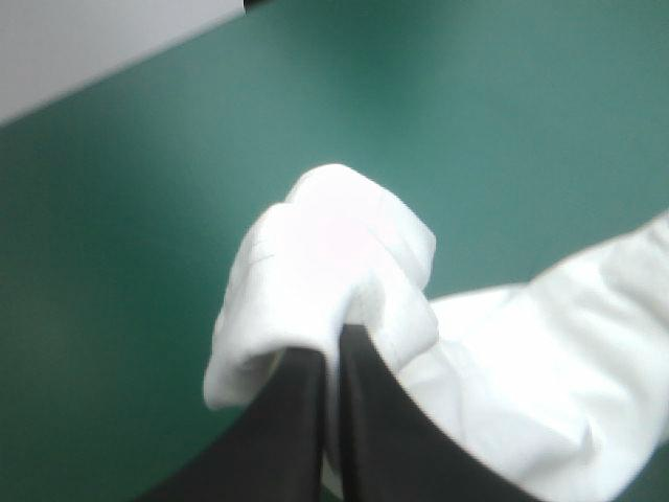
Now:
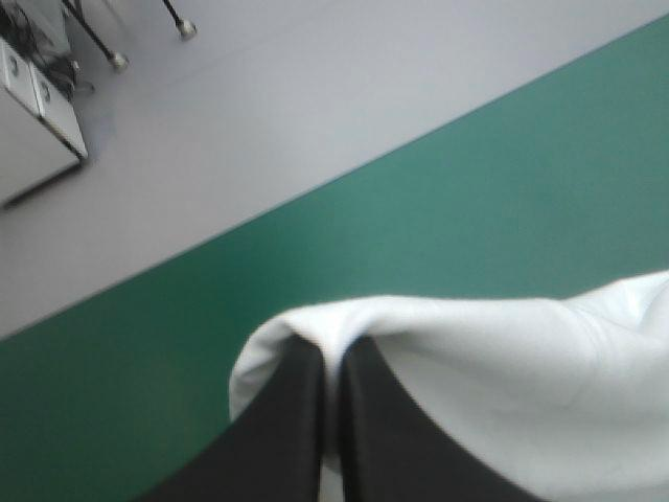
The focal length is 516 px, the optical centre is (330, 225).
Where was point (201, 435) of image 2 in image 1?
[76, 283]
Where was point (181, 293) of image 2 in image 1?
[31, 148]
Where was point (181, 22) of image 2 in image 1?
out of view
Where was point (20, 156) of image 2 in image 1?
out of view
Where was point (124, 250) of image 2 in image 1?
out of view
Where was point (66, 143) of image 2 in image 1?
out of view
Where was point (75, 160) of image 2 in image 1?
out of view
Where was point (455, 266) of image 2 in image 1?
[331, 99]
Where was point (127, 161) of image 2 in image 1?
out of view
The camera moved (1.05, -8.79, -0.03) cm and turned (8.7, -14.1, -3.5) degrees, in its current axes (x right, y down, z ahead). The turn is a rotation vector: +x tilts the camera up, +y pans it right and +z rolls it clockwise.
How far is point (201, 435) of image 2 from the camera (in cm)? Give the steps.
In image 1: (76, 283)
Lens distortion: small
With the camera's turn undone = (76, 283) rotated by (-8.7, 14.1, 3.5) degrees = (210, 345)
Shift in y = 345 - 435 = -90 px
Pixels from centre = 345 - 225 = 120 px
Depth = (focal length · move down - pixels from centre · move ahead) / shift = (516 · (-8.79) - 120 · (-0.03)) / (-90) = (-4535.64 - (-3.6)) / (-90) = -4532.04 / (-90) = 50.4 cm
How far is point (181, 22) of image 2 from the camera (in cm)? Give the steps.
In image 1: out of view, so can't triangulate
Estimated depth ≈ 247.4 cm
